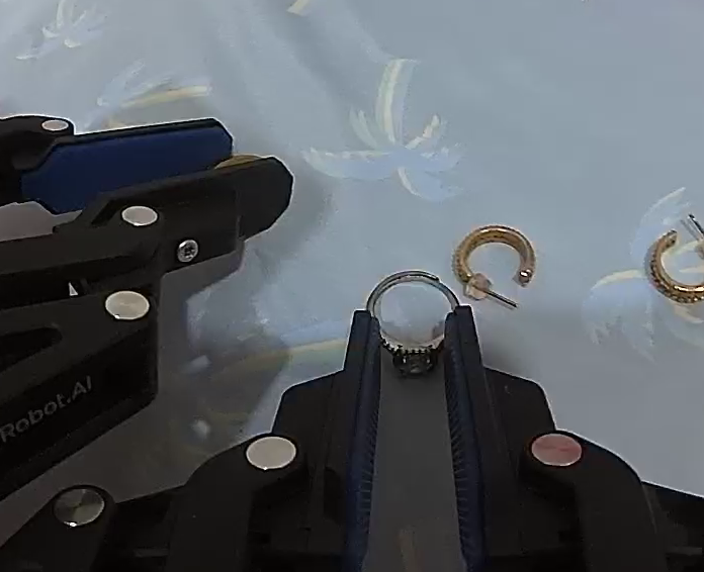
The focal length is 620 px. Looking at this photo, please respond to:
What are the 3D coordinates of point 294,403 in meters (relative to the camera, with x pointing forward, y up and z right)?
(0.099, -0.019, -0.009)

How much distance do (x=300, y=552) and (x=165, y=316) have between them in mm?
90

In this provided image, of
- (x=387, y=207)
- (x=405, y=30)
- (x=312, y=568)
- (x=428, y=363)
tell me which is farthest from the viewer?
(x=405, y=30)

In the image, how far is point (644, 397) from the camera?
117 millimetres

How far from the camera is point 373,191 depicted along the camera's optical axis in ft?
0.514

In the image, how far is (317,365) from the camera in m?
0.137

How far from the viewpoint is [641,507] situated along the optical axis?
0.227 ft

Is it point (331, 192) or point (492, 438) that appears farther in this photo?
point (331, 192)

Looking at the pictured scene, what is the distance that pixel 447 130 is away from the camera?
0.530ft

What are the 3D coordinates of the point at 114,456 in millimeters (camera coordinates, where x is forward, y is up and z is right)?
(135, -41, -55)

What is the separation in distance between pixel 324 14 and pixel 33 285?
14.5cm

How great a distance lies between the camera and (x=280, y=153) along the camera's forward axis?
6.67 inches

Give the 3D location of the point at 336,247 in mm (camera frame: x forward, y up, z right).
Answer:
(151, 9, -4)

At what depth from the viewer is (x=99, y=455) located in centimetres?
13.6

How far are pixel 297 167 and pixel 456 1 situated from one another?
3.20 inches

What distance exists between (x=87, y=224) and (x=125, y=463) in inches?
2.22

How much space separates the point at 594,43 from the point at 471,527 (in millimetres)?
148

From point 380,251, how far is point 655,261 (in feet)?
0.209

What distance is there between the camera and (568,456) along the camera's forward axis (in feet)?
0.260

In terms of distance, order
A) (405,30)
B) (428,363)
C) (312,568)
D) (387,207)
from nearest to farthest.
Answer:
(312,568)
(428,363)
(387,207)
(405,30)

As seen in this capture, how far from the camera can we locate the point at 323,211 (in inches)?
6.16

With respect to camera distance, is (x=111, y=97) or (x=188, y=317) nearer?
(x=188, y=317)
